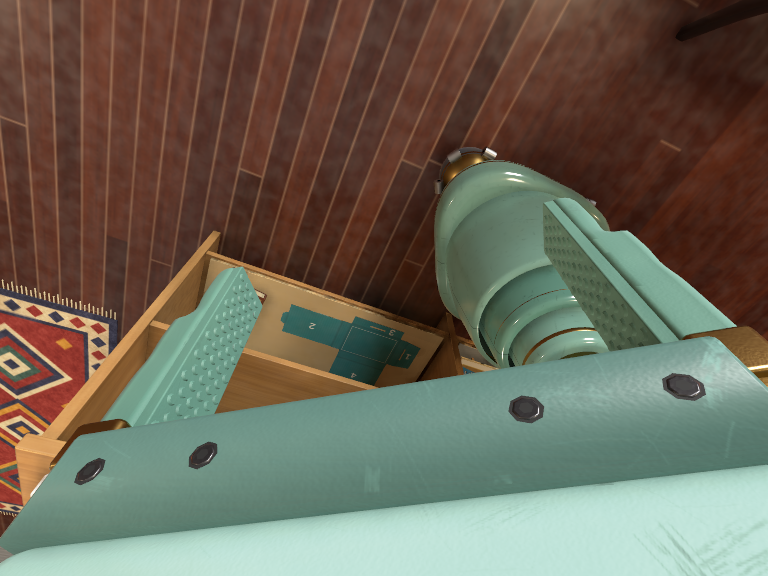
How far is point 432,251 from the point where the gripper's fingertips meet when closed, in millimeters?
1204

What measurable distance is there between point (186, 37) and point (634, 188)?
1.305 meters

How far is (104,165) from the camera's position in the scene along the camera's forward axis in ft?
3.926

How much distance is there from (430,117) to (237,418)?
1162mm

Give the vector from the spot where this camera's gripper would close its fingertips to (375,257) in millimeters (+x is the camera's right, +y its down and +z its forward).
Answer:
(-31, -91, 1204)

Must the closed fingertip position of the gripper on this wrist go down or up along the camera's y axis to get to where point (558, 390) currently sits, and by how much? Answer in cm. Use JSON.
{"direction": "down", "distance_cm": 2.6}

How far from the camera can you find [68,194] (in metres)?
1.248

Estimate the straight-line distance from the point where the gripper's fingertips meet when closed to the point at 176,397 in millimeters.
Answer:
84

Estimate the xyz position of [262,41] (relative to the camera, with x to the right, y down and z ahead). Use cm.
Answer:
(-30.6, -62.0, 101.8)

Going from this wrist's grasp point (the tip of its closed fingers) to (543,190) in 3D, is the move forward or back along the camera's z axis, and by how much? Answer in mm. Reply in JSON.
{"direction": "forward", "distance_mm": 804}

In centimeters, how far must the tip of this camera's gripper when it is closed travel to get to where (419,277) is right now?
125.1

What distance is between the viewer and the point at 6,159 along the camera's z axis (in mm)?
1191

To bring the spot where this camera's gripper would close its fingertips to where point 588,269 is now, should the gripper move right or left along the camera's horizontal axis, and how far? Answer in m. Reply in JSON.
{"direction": "right", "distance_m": 0.052}

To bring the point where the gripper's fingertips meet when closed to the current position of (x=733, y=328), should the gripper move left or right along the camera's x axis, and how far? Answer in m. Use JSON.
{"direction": "right", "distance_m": 0.062}

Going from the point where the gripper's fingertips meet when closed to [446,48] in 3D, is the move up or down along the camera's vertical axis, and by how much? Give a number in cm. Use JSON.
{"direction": "up", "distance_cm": 59.3}

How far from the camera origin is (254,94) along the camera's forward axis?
1.086 metres

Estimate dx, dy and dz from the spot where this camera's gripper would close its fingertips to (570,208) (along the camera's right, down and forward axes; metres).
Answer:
(0.057, -0.014, -0.023)

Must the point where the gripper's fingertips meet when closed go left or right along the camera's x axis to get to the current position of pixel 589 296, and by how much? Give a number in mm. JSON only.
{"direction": "right", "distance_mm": 53}

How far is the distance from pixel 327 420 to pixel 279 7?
1.177 metres

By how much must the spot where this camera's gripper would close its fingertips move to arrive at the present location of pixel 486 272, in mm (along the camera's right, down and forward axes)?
(204, -20, 662)
